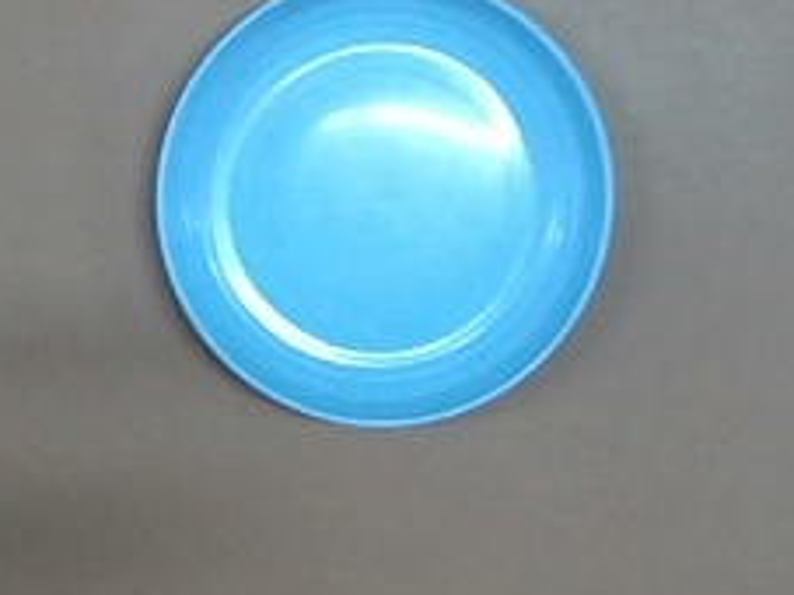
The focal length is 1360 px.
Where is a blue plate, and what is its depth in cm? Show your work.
Location: (390, 183)
Opposite edges: (159, 199), (613, 199)
Size in pixels = 613 - 159 = 454 px
Physical size ~ 19.7 cm
Depth = focal length * physical size / size in pixels = 1360 * 19.7 / 454 = 59.0 cm
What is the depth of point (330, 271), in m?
0.61
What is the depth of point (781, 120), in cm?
60.0
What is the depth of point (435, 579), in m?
0.63
